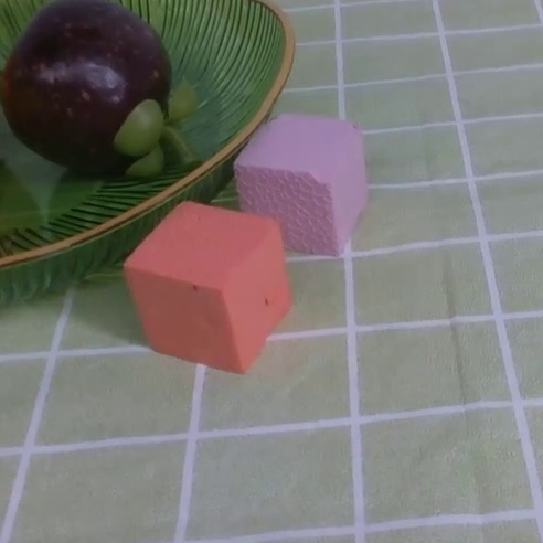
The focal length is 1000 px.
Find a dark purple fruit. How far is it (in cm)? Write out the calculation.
Position in the image: (85, 87)
Endpoints: (4, 110), (171, 71)
Size in the image = sqrt((171 - 4)^2 + (110 - 71)^2) = 171 px
True size: about 6.3 cm
Distance from the camera = focal length * true size / size in the image = 1000 * 6.3 / 171 = 36.8 cm
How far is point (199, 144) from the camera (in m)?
0.40
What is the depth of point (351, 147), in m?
0.35
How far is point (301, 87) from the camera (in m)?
0.45
